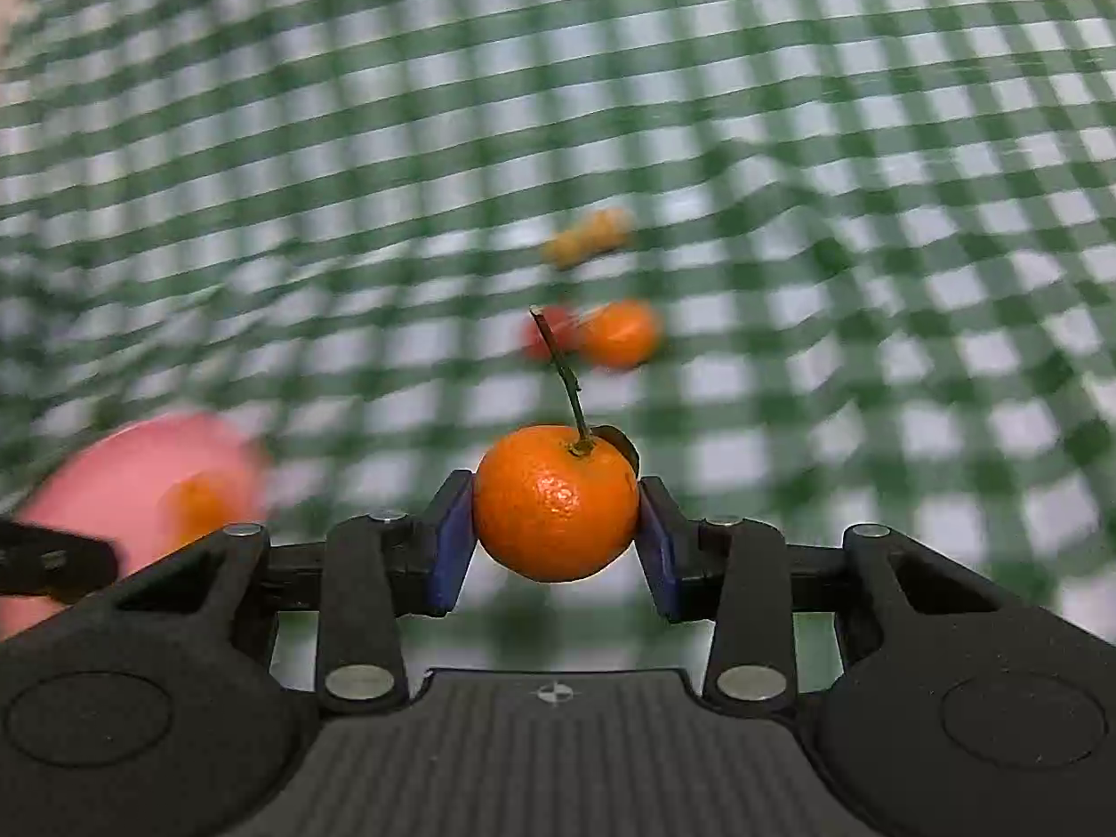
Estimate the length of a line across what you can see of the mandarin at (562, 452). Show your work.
True span ≈ 2.8 cm
Opposite edges: (507, 434), (638, 478)
Span in pixels = √((638 − 507)² + (478 − 434)²) = 138 px
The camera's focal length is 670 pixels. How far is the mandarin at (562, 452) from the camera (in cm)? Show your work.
Distance = focal length × true span / span in pixels = 670 × 2.8 / 138 = 13.6 cm
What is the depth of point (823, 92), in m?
0.477
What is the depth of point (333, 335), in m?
0.457
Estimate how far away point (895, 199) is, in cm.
41.9
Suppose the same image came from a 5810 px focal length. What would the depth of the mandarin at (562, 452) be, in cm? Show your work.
Distance = focal length × true span / span in pixels = 5810 × 2.8 / 138 = 117.9 cm
